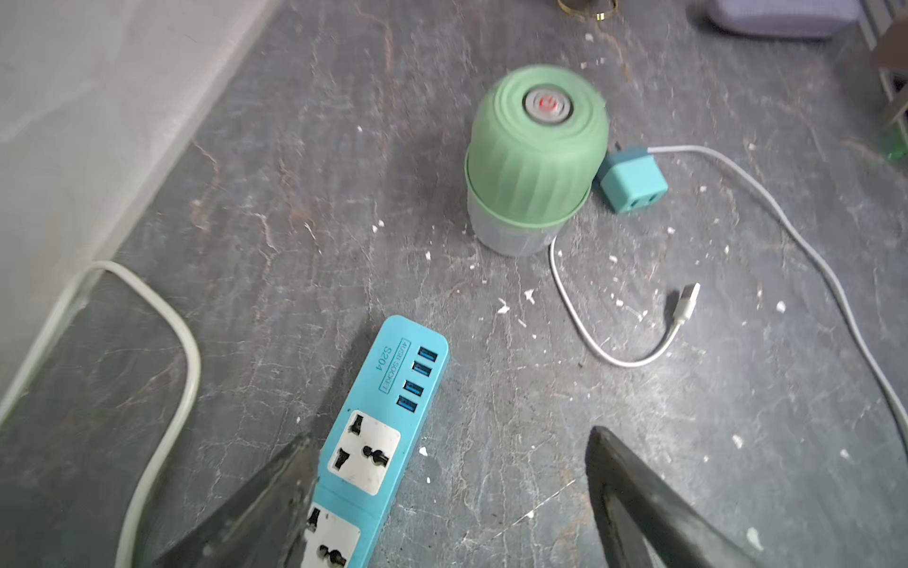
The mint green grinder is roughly 3.0 inches across.
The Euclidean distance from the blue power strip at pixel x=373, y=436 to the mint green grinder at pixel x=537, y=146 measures 7.3 inches.
